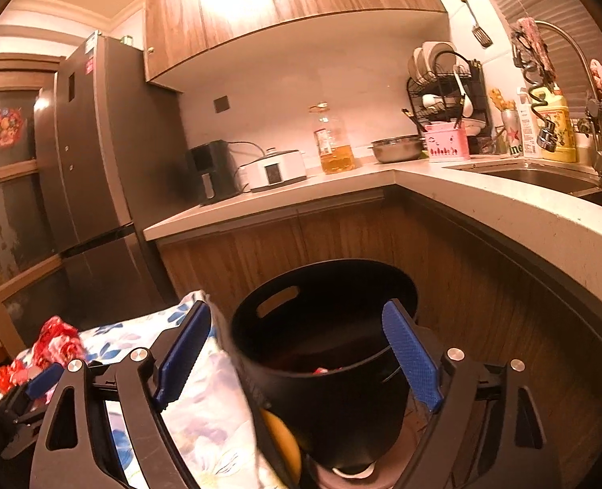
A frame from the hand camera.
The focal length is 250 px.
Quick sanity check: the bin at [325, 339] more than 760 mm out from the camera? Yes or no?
no

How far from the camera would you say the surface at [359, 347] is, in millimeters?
Maybe 367 mm.

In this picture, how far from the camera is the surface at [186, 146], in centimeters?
About 129.3 cm.

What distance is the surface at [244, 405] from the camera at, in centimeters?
The camera is 23.7 cm from the surface at [244, 405].

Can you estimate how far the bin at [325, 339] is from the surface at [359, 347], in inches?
Around 2.3 in.

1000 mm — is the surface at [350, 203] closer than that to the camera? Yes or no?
yes

